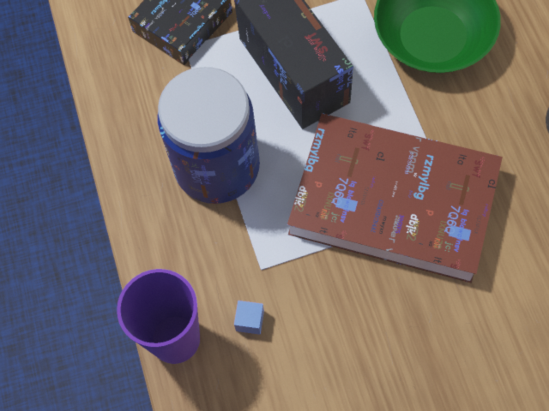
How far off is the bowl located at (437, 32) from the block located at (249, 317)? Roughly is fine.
38 cm.
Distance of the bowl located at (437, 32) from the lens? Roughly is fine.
100 cm.
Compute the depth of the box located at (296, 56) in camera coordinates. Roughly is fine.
90 cm.
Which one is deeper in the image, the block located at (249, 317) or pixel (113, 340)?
Pixel (113, 340).
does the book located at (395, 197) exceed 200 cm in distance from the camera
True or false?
False.
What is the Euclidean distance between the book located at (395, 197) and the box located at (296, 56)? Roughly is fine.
17 cm.
